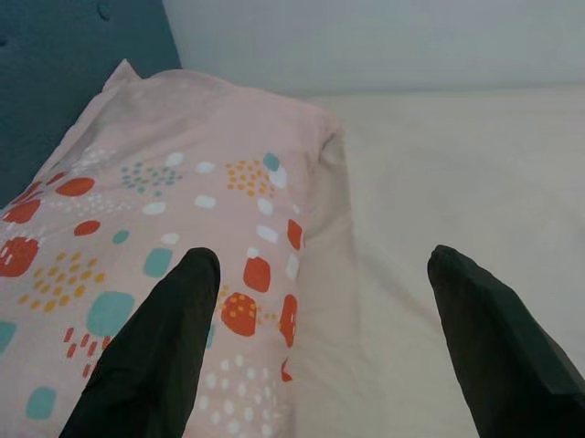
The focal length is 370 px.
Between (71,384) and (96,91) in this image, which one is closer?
(71,384)

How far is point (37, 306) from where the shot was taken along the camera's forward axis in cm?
24.7

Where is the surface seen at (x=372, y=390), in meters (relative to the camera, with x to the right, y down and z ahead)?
(0.065, 0.145, 0.311)

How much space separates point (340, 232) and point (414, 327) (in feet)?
0.53

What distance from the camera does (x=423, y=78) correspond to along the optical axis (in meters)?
0.82

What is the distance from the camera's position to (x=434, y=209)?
1.597 ft

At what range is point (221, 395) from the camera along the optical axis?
22.8 cm

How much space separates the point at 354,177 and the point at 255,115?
7.04 inches

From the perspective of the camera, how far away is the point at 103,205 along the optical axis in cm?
32.4

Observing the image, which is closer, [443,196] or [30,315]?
[30,315]

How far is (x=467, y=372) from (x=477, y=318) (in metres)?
0.01

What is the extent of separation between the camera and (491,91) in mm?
789

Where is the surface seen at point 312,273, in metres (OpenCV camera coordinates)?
(0.019, 0.063, 0.425)

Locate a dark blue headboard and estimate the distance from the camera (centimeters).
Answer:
(64,82), 52.2 centimeters

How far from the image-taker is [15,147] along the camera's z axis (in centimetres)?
44.3

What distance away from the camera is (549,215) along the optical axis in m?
0.45
